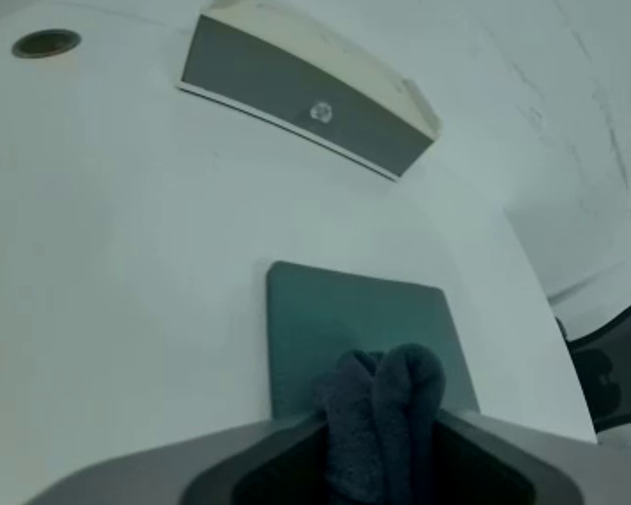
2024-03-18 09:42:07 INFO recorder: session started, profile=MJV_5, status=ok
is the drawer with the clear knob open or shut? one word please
shut
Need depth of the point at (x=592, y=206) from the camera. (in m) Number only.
0.442
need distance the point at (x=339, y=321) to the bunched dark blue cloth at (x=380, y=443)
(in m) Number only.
0.064
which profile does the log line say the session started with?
the session started with profile MJV_5.
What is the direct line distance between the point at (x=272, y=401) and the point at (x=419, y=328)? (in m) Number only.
0.103
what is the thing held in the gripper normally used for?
it's normally used for wiping or drying things.
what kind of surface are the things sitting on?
a smooth white tabletop
